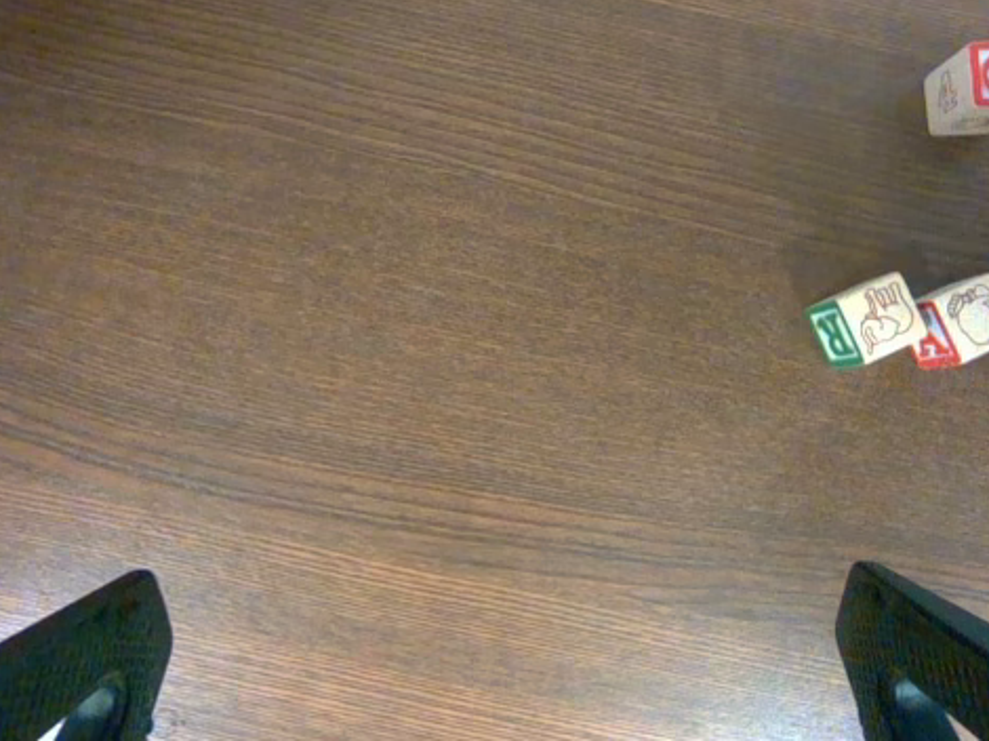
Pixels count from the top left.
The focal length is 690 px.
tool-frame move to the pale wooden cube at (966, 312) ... Right: 19.3 cm, down: 3.4 cm, forward: 19.6 cm
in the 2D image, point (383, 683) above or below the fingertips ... Below
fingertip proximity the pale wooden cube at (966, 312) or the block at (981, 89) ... The pale wooden cube
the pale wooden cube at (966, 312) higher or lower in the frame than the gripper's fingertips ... Higher
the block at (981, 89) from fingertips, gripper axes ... Right: 20.6 cm, up: 5.0 cm, forward: 24.6 cm
